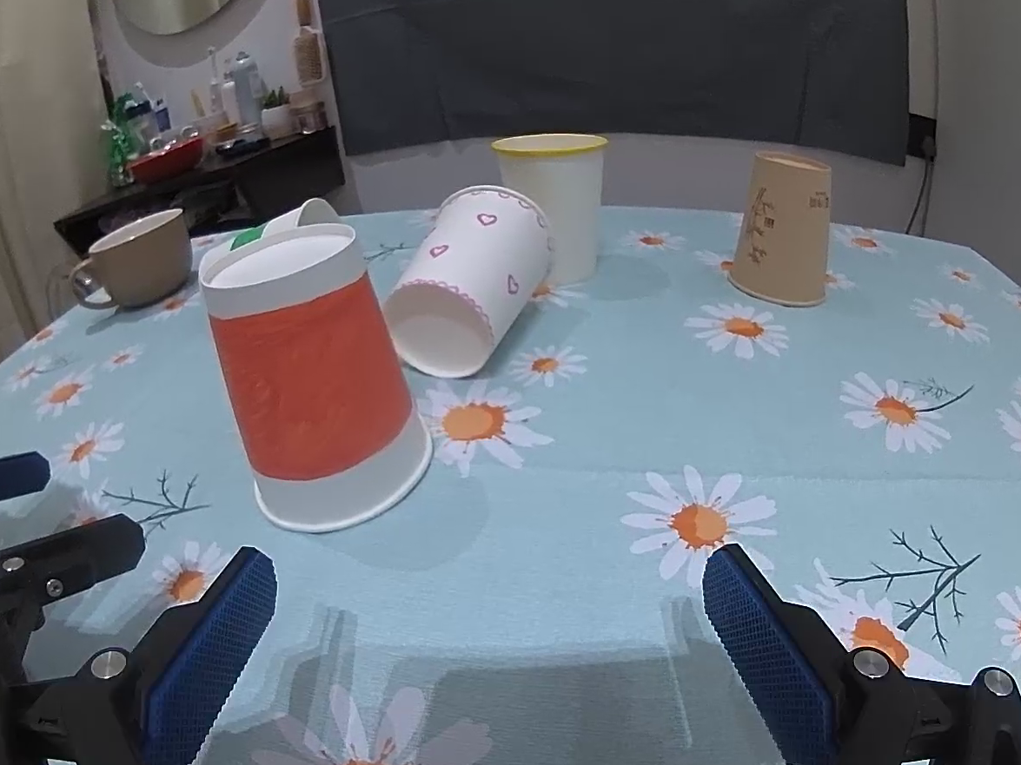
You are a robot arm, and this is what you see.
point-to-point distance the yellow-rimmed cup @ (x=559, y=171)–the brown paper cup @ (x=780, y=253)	0.14m
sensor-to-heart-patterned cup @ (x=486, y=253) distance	0.24m
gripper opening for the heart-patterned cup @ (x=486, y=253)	0.06m
